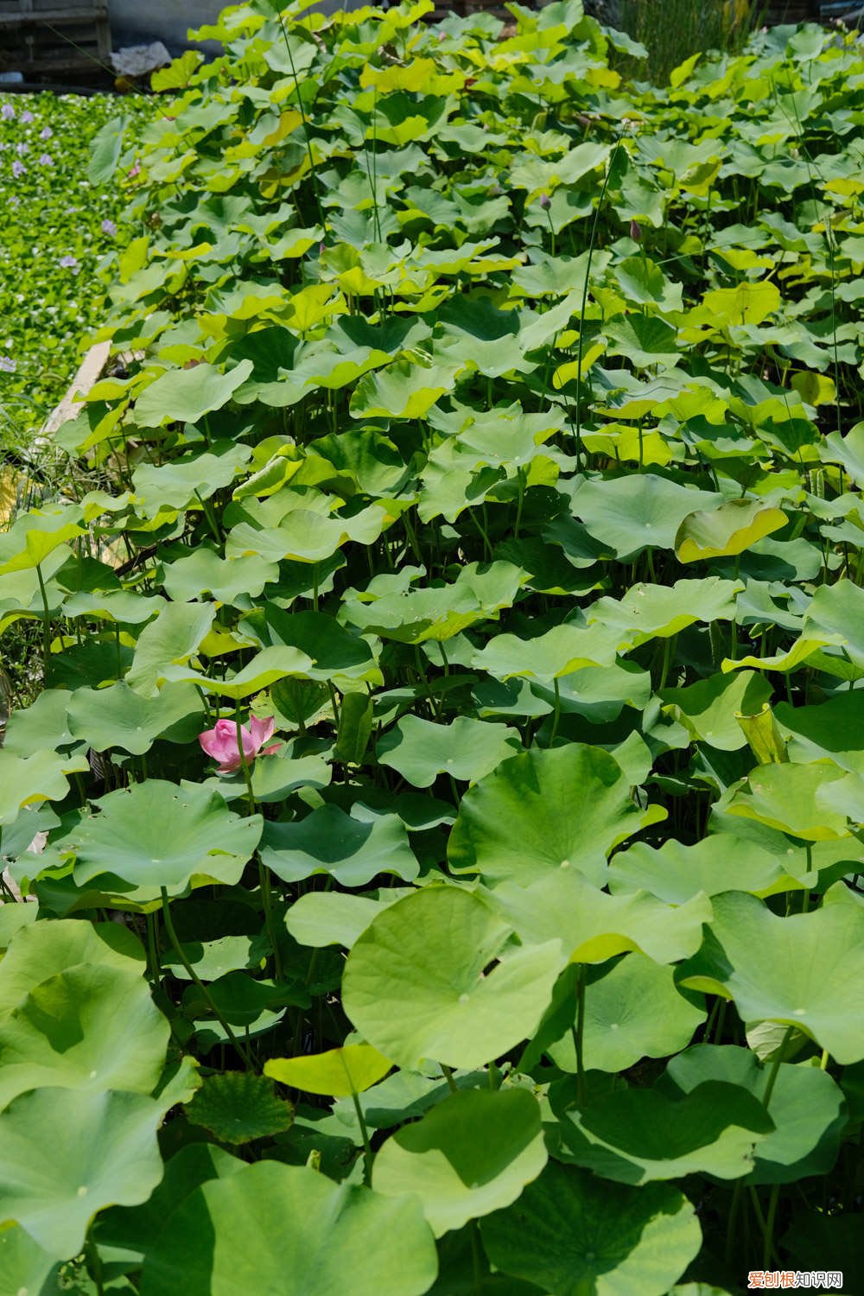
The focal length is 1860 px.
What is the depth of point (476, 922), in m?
4.180
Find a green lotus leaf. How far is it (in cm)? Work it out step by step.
Pixel: (599, 920)
Opposite edges: (490, 902), (700, 933)
Span in pixels = sqrt((700 - 490)**2 + (933 - 902)**2) = 212 px
Actual span ~ 48.2 cm
Depth = focal length * actual span / span in pixels = 1860 * 48.2 / 212 = 422.9 cm
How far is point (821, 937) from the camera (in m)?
4.271
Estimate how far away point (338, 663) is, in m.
5.337
